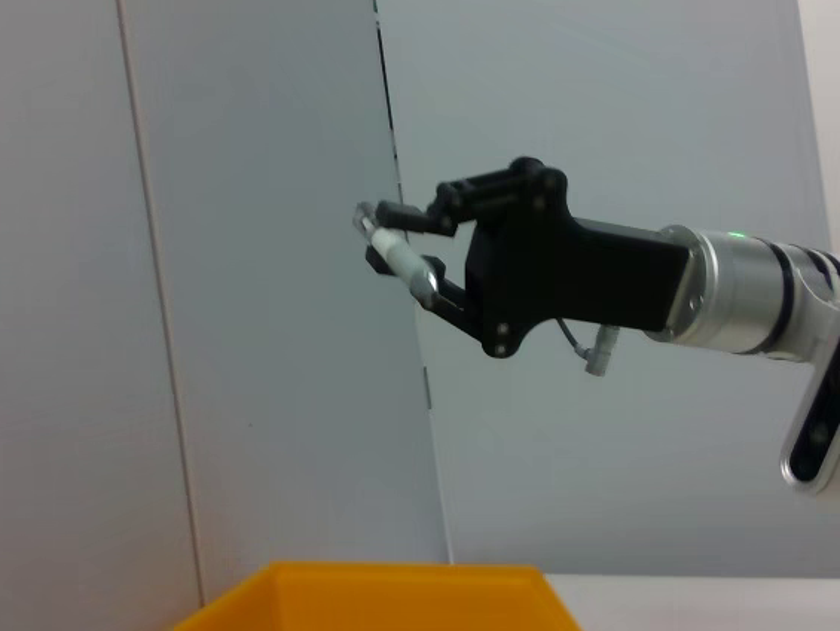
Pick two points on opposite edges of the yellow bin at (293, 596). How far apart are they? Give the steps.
Actual size: about 20.1 cm
Edges: (222, 597), (556, 597)
Apparent size = 556 - 222 = 334 px
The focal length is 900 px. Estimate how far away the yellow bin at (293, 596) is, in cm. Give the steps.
Depth = focal length * actual size / apparent size = 900 * 20.1 / 334 = 54.2 cm
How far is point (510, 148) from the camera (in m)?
0.890
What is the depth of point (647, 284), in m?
0.445
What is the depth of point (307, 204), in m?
0.749
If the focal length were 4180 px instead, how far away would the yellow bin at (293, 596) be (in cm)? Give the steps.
Depth = focal length * actual size / apparent size = 4180 * 20.1 / 334 = 251.6 cm
